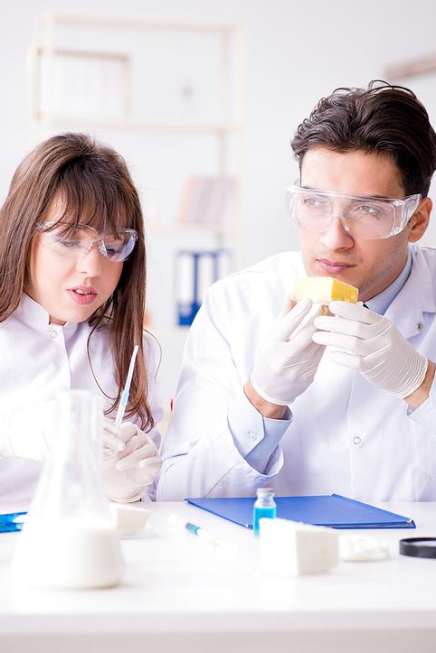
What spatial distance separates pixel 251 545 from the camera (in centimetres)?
106

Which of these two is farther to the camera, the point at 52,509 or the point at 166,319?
the point at 166,319

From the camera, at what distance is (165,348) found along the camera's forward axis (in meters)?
4.37

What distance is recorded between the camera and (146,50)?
4334 millimetres

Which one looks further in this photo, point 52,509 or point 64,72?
point 64,72

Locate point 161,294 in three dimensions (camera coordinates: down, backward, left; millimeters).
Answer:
(-198, -4394, 354)

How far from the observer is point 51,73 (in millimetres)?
3634

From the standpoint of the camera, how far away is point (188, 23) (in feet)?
12.2

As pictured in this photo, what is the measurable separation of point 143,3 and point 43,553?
4142 mm

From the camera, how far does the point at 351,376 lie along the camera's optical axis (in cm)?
180

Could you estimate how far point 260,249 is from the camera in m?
4.55

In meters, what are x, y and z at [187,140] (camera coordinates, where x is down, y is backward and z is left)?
(-1.18, -4.42, 0.19)

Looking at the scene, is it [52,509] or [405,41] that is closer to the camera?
[52,509]

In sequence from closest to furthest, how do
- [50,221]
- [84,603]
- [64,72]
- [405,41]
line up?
[84,603] → [50,221] → [64,72] → [405,41]

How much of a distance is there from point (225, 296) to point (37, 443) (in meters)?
0.75

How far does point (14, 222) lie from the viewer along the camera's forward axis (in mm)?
1702

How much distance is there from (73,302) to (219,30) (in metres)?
2.73

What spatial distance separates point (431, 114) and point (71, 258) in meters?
3.33

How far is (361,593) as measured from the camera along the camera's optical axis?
830mm

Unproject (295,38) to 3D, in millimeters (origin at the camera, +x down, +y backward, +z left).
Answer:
(-1847, -4483, -495)

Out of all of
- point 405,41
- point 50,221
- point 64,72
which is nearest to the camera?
point 50,221

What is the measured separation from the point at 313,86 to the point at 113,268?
10.7 ft

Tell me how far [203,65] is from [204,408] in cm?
324
